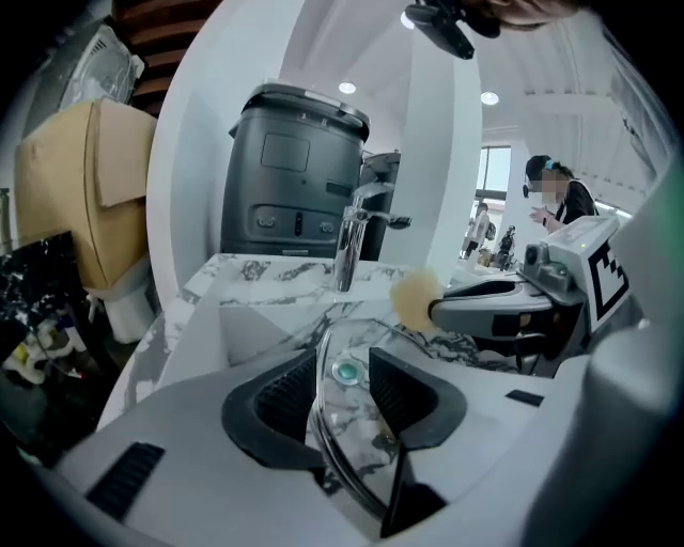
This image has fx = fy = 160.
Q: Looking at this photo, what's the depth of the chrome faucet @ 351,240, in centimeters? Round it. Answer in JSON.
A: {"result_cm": 26}
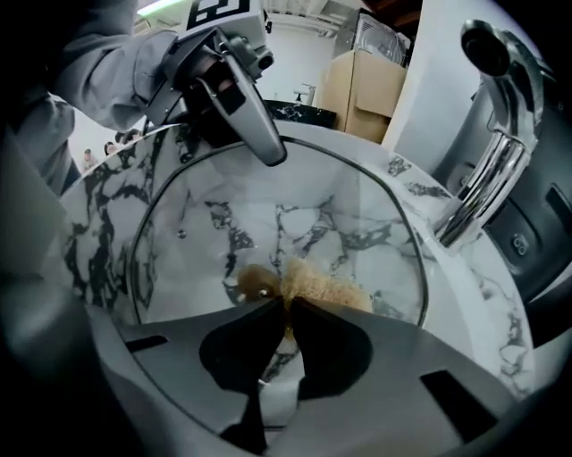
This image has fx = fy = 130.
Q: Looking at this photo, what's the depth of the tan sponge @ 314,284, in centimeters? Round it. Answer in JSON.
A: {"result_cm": 12}
